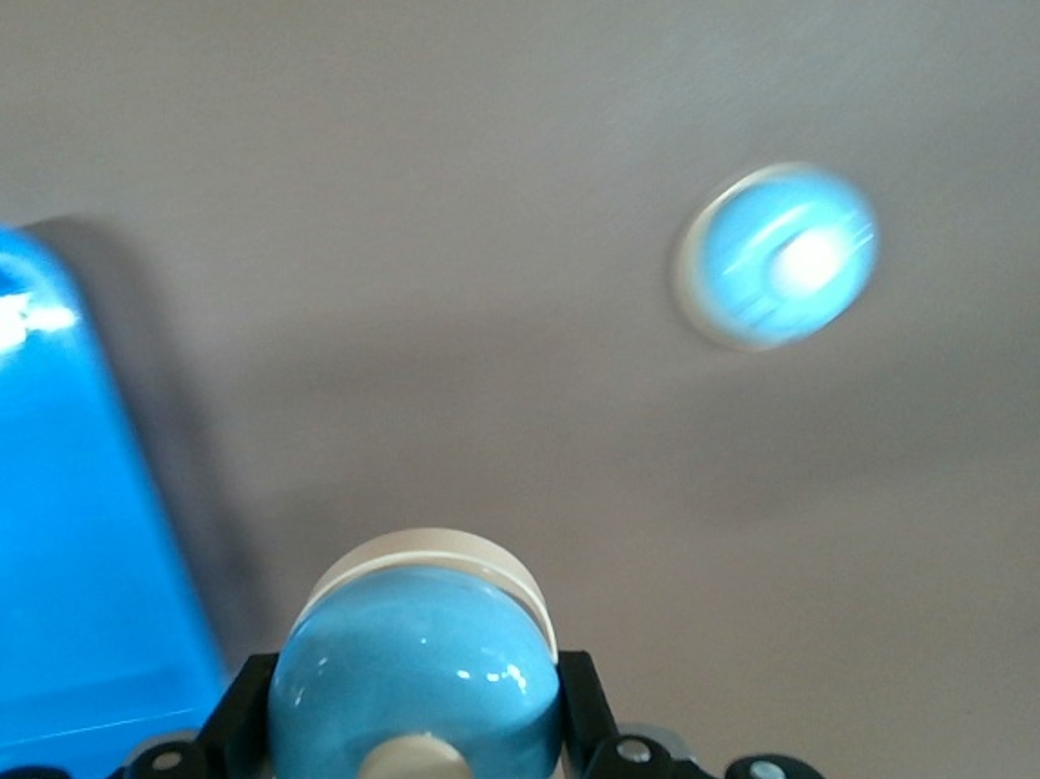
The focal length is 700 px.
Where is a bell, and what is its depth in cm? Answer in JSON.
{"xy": [415, 705], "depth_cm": 11.8}
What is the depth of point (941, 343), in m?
0.279
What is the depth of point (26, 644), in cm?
34.1
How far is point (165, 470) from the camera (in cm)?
31.5
